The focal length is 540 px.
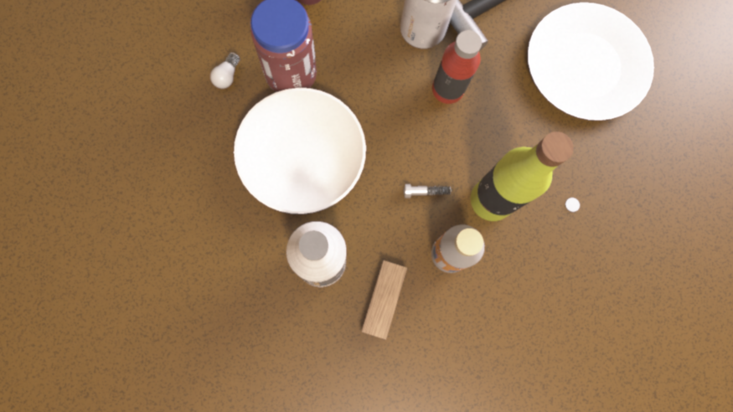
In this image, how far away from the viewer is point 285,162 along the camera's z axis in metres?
0.73

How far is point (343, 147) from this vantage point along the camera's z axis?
730mm

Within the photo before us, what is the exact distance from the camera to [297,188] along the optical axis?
0.72m

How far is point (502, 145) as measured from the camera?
29.53 inches

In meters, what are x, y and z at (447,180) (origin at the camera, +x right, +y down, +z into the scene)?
(0.111, -0.035, 0.737)

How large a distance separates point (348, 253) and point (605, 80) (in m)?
0.44

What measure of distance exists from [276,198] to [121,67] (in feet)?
0.97

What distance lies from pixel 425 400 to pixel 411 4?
19.83 inches

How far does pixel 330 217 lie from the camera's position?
720mm

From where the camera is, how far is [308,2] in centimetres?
77.4

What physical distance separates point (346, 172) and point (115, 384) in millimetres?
394

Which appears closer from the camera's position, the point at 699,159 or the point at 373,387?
the point at 373,387

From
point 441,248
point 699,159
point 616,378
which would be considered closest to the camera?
point 441,248

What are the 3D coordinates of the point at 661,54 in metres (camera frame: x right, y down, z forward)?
(0.431, -0.221, 0.788)

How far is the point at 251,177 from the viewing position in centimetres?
70.3

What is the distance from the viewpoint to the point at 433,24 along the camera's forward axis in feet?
2.33

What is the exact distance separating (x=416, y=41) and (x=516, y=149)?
0.827ft

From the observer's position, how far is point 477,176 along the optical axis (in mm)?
740

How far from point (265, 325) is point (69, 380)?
24.8cm

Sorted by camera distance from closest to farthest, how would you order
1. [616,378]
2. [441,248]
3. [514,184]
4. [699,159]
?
[514,184], [441,248], [616,378], [699,159]

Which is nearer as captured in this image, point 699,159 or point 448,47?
point 448,47

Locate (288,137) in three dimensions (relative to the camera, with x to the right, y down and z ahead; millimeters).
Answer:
(-107, -94, 736)
